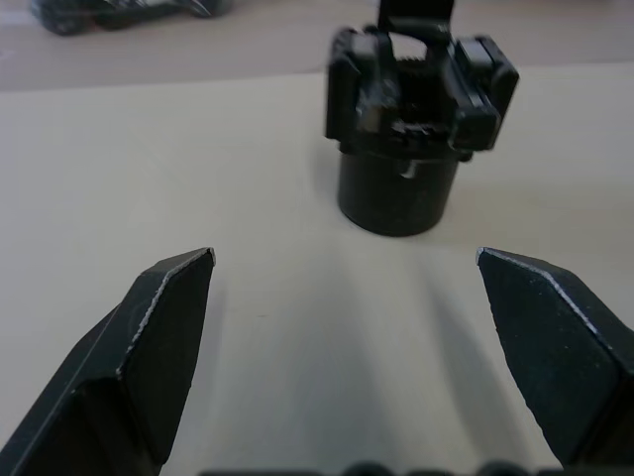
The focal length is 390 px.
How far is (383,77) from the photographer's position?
12.5cm

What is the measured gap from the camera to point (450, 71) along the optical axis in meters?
0.129

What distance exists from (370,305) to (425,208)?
4.6 cm

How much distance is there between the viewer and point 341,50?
129mm

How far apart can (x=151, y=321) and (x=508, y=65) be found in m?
0.119

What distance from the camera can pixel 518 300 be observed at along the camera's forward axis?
0.276ft

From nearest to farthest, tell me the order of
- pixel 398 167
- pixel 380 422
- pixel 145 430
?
pixel 145 430 → pixel 380 422 → pixel 398 167

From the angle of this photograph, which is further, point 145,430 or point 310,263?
point 310,263

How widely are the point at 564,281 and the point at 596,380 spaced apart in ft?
0.063

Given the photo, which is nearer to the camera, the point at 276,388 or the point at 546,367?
the point at 546,367

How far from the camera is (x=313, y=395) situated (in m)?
0.111

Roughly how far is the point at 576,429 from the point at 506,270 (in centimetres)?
3.5

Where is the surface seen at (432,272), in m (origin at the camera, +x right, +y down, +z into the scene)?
(0.043, 0.014, 0.146)

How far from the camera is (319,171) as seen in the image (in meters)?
0.195

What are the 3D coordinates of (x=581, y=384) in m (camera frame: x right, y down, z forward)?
(0.044, 0.025, 0.064)

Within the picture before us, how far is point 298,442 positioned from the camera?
10.1cm

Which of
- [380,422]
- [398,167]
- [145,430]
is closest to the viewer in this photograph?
[145,430]

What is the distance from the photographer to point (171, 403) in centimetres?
7.2

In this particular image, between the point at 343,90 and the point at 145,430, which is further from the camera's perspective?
the point at 343,90

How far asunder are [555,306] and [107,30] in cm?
41.6

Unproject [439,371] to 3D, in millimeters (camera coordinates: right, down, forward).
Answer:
(37, 41, 117)

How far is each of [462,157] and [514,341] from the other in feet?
0.237

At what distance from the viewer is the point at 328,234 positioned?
0.531 ft
